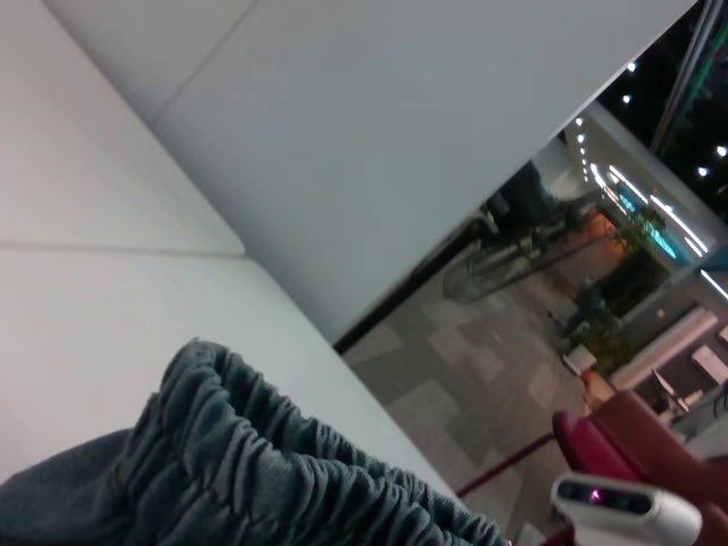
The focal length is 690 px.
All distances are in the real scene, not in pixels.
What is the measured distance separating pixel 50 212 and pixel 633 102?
18.738 ft

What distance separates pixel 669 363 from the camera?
5.675 metres

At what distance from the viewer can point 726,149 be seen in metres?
5.188

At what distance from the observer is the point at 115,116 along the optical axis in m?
0.876

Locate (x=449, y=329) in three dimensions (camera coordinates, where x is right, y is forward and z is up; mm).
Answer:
(547, 4033, -307)

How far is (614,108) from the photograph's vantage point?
5.891 m

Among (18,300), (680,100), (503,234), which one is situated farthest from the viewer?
(680,100)

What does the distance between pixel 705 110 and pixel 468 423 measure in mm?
3218

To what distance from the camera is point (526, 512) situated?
106.58 inches

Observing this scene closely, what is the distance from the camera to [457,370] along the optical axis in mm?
3550

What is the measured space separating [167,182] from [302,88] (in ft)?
0.657

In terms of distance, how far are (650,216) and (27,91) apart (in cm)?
588.7

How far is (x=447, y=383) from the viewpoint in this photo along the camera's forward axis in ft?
10.751

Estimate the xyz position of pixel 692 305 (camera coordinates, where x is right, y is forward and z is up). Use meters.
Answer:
(2.777, 5.786, -0.237)

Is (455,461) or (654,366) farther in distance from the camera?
(654,366)

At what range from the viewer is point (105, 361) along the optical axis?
496 mm

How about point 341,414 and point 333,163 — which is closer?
point 341,414
